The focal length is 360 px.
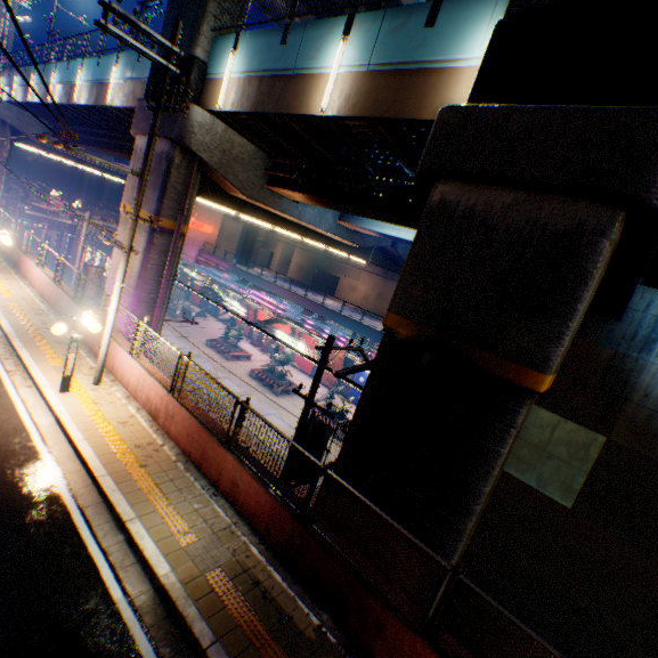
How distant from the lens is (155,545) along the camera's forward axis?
256 inches

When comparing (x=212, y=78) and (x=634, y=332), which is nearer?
(x=634, y=332)

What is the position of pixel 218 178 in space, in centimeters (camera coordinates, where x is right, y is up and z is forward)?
(-460, 626, 1530)

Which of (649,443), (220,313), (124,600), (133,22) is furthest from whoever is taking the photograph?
(220,313)

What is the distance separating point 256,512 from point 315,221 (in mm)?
15326

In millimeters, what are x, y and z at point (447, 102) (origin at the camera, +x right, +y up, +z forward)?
(2584, 4943, 7952)

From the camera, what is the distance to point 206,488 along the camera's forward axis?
825cm

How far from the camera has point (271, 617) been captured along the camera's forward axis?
593cm

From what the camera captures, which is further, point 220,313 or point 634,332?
point 220,313

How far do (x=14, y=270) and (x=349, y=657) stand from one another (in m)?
22.3

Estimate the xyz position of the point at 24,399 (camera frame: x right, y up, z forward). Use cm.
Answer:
(-788, -183, 954)

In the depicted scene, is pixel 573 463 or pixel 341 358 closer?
pixel 573 463

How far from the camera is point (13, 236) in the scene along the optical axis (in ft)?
64.3

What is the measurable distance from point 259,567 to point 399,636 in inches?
106

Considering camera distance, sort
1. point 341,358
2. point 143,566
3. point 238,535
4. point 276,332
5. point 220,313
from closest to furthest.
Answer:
point 143,566 < point 238,535 < point 341,358 < point 276,332 < point 220,313

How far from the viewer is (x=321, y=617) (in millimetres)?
6175

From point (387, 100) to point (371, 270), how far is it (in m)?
48.9

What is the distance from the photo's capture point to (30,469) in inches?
295

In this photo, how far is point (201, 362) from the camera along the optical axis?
103 ft

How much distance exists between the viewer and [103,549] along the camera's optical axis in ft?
20.9

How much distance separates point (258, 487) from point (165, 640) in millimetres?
2695

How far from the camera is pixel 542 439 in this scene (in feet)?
46.2

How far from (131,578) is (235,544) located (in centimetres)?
178
